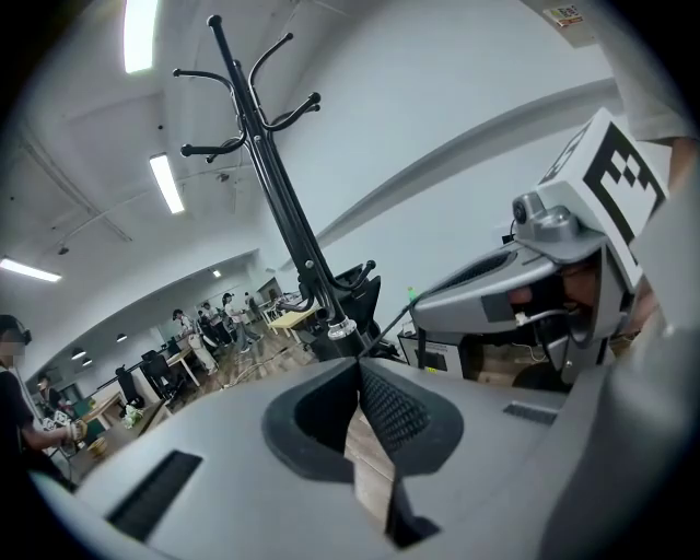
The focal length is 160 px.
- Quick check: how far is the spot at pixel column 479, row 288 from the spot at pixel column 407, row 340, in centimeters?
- 101.3 centimeters.
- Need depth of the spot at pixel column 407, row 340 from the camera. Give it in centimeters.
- 98.5 centimeters.
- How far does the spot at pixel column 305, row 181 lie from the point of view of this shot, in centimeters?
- 161.8 centimeters.
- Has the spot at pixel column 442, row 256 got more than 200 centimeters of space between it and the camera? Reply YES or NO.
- NO.
